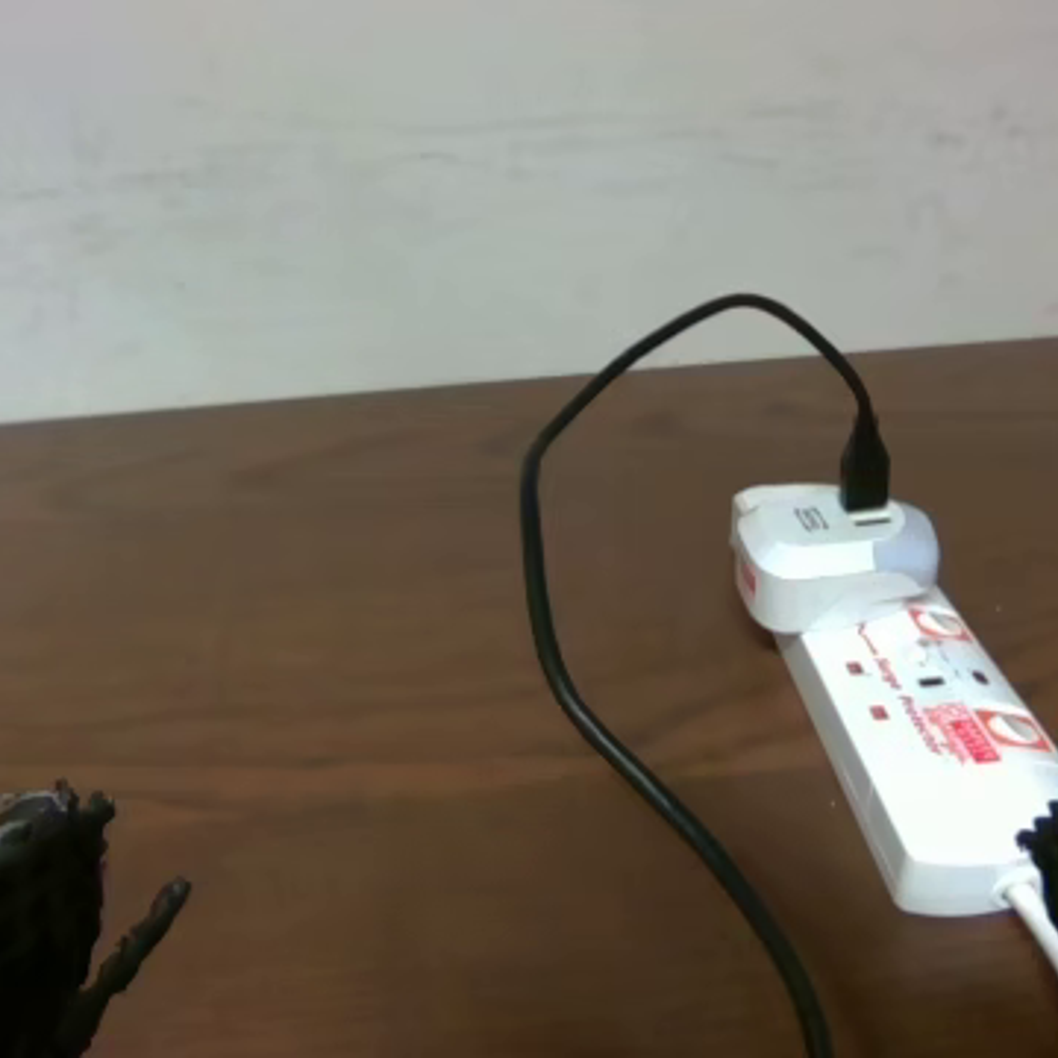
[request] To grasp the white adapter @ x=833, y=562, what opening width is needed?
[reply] about 7.2cm
